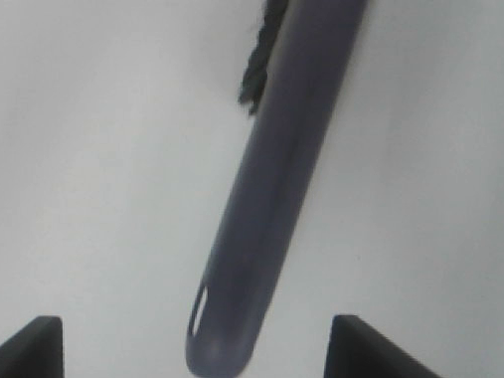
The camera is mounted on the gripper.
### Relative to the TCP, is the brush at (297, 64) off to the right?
Yep.

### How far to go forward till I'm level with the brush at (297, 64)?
5.3 in.

